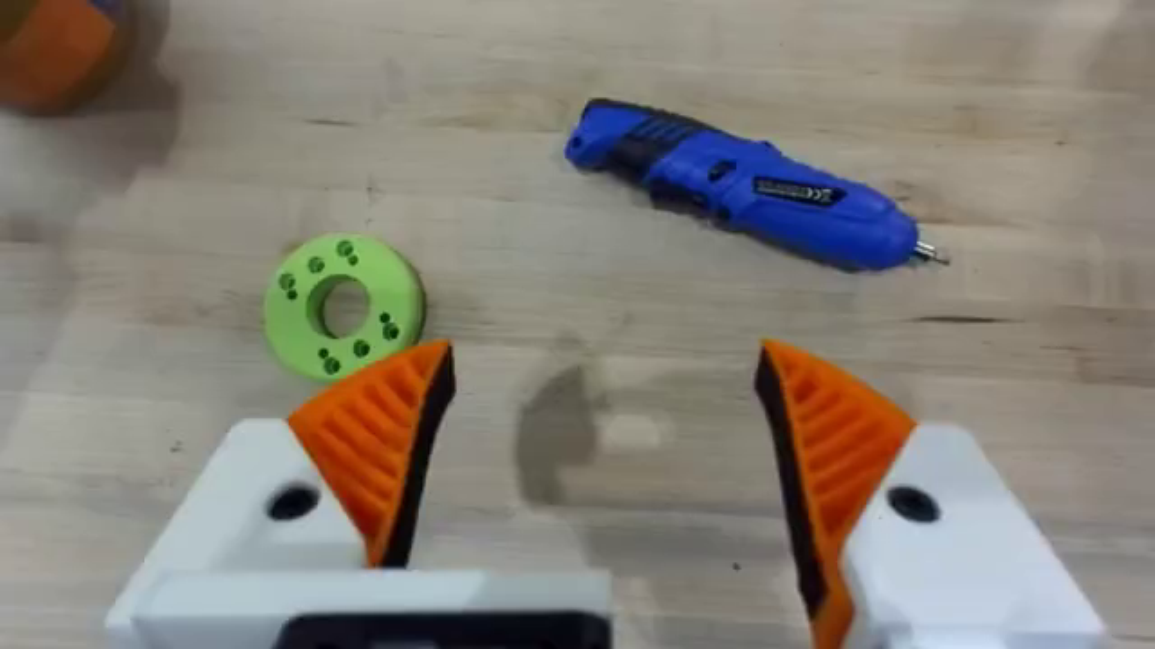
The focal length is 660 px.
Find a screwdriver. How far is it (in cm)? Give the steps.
Position in the image: (740, 175)
Edge pixels: (744, 231), (777, 147)
Apparent size = √((777 - 744)² + (231 - 147)²) = 90 px
Real size ≈ 5.1 cm
Depth = focal length × real size / apparent size = 660 × 5.1 / 90 = 37.4 cm
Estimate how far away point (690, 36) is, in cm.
42.6
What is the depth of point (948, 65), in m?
0.421
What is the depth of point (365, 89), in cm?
42.4
